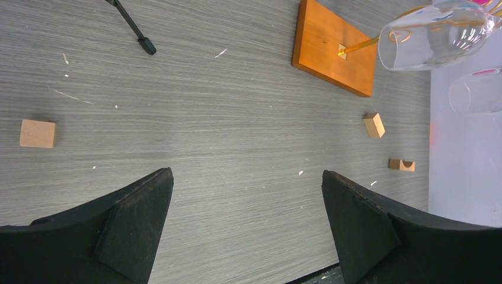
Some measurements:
how far do the fingers have to go forward to get to the small black tripod at 143,41
~8 inches
Which way is the tan cube at 37,130 from the fingertips, left or right, and how far?
left: 8 inches
Relative to my gripper, is the small black tripod at 143,41 on the left or the right?
left
